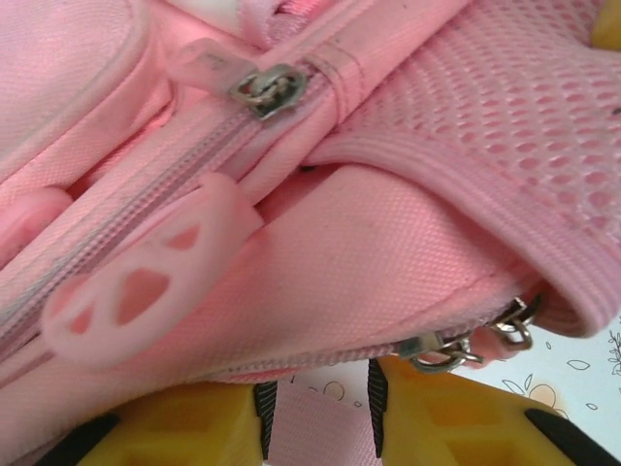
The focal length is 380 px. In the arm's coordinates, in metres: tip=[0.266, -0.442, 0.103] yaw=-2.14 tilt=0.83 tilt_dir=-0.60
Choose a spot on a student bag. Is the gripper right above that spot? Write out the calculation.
Student bag: at (369, 262)
Going straight down, the gripper lands at: (321, 372)
Error right in the picture: about 0.006 m
Error up in the picture: about 0.015 m
Picture right, in the arm's axes = (cos(yaw), sin(yaw)) = (cos(-2.14), sin(-2.14)) = (-0.539, -0.842)
Picture up, in the arm's axes = (-sin(yaw), cos(yaw)) = (0.842, -0.539)
Move = error right * picture right + error up * picture up = 0.006 * (-0.539, -0.842) + 0.015 * (0.842, -0.539) = (0.009, -0.013) m
Goal = tip + move = (0.266, -0.442) + (0.009, -0.013) = (0.275, -0.455) m
Distance to move = sqrt(0.009^2 + (-0.013)^2) = 0.016 m
Lined up (within 0.02 m)? 0.016 < 0.02, so yes
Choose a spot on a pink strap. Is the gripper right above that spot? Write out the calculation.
Pink strap: at (315, 432)
Going straight down, the gripper lands at: (321, 372)
Error right in the picture: about 0.000 m
Error up in the picture: about -0.022 m
Picture right, in the arm's axes = (cos(yaw), sin(yaw)) = (cos(-2.14), sin(-2.14)) = (-0.539, -0.842)
Picture up, in the arm's axes = (-sin(yaw), cos(yaw)) = (0.842, -0.539)
Move = error right * picture right + error up * picture up = 0.000 * (-0.539, -0.842) + (-0.022) * (0.842, -0.539) = (-0.019, 0.012) m
Goal = tip + move = (0.266, -0.442) + (-0.019, 0.012) = (0.247, -0.430) m
Distance to move = sqrt((-0.019)^2 + 0.012^2) = 0.022 m
Lined up (within 0.02 m)? 0.022 >= 0.02, so no
